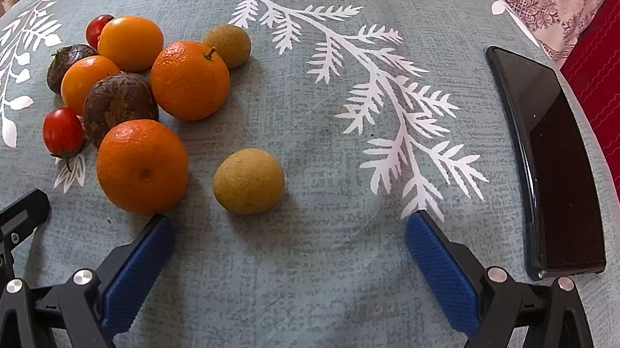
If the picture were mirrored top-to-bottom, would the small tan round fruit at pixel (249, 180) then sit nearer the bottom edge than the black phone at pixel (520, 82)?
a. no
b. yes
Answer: a.
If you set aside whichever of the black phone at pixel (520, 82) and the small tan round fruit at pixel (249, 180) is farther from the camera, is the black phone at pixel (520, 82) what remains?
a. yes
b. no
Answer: b.
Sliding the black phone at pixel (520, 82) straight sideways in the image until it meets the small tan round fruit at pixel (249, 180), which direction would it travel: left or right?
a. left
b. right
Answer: a.
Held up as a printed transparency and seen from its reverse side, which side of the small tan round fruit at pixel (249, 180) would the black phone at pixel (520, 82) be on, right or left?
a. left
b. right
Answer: a.
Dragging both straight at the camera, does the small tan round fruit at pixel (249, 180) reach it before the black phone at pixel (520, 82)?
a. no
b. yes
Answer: b.
